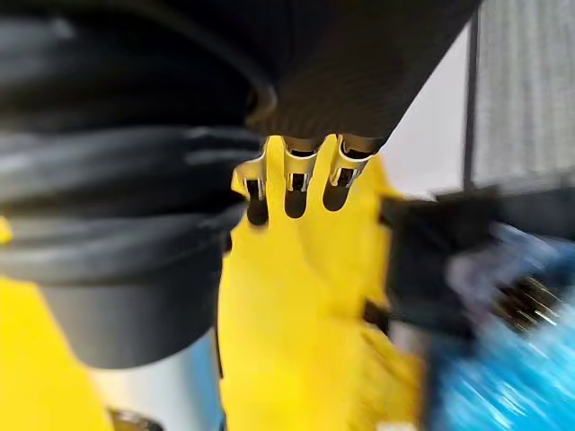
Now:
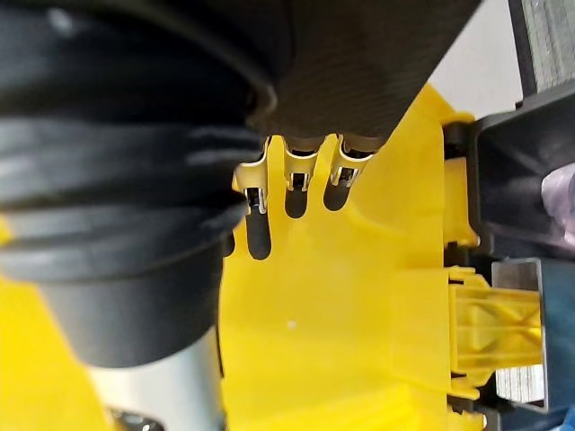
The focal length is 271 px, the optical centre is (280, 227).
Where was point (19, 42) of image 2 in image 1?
on the gripper
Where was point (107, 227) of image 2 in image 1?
on the gripper
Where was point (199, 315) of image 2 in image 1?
on the gripper
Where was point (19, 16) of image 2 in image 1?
on the gripper
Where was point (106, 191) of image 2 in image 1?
on the gripper
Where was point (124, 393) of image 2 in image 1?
on the gripper
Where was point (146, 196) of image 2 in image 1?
on the gripper
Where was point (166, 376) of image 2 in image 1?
on the gripper
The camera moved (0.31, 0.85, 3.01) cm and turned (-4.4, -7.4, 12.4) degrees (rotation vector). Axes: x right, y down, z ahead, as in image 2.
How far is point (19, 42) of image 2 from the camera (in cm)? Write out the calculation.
Match in image 1: it moves with the camera, so can't triangulate
Estimated depth ≈ 3.2 cm
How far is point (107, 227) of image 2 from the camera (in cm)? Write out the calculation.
Match in image 1: it moves with the camera, so can't triangulate
Estimated depth ≈ 4.5 cm
